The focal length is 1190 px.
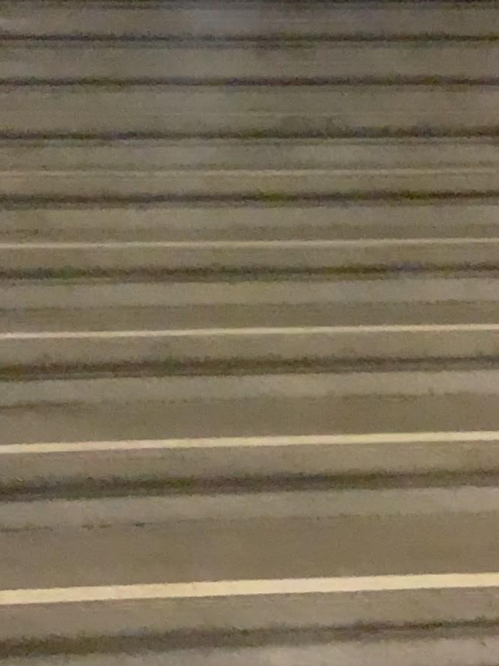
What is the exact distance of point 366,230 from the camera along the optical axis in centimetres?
304

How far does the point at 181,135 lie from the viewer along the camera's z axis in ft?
11.2

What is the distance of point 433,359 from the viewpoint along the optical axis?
2.64 m

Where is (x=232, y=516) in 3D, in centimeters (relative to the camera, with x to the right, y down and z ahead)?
(-3, 34, 228)

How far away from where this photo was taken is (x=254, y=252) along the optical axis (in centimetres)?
296

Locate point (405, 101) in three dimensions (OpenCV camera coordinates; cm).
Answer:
(48, -70, 356)

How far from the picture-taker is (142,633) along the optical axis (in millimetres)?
2052

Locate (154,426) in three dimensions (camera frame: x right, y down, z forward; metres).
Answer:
(-0.20, 0.19, 2.47)

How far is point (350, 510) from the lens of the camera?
7.53 feet

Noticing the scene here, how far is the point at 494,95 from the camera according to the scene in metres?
3.59

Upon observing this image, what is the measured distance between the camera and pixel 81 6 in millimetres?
4184

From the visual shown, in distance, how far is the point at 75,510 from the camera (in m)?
2.29
